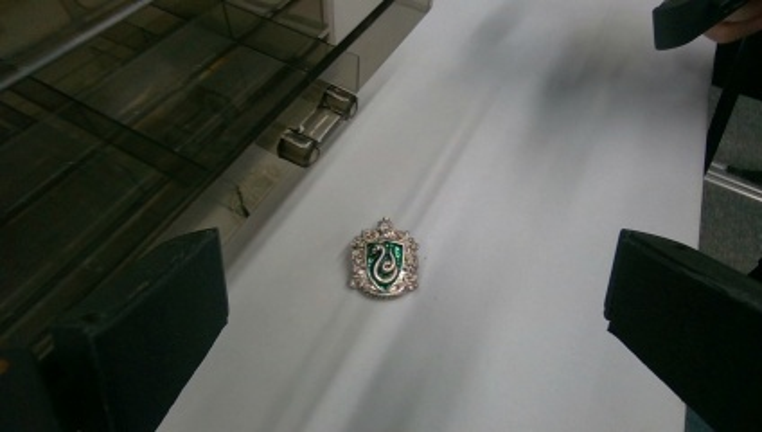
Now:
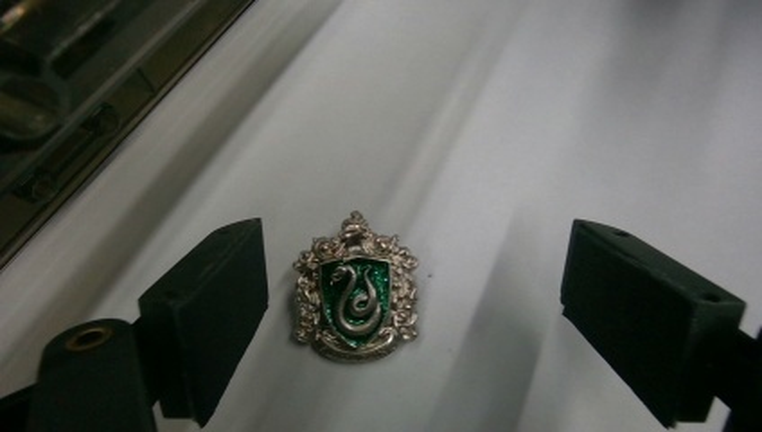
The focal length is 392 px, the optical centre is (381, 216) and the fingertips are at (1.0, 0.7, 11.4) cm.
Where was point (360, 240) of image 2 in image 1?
[387, 232]
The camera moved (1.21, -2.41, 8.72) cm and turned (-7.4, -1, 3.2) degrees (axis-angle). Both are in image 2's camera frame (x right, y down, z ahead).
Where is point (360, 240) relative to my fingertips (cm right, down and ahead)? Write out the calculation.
In image 1: (387, 232)
Lens distortion: small
Corrected for the turn = (387, 232) rotated by (7.4, 1, -3.2) degrees = (393, 181)
Disparity in y = 181 - 240 = -59 px
Pixels from centre = 181 - 216 = -35 px
Depth = (focal length · move down - pixels from centre · move ahead) / disparity = (392 · (-2.41) - (-35) · 8.72) / (-59) = (-944.72 - (-305.2)) / (-59) = -639.52 / (-59) = 10.8 cm
Right of the camera = (x - centre x) · depth / focal length = (360 - 381) · 10.8 / 392 = -0.6 cm
Down from the camera = (y - centre y) · depth / focal length = (240 - 216) · 10.8 / 392 = 0.7 cm
Offset = (right, down, depth) - fingertips = (-0.6, 0.7, 10.8) - (1.0, 0.7, 11.4) = (-1.6, 0.0, -0.6) cm
If I closed now, would that point be between the fingertips? yes
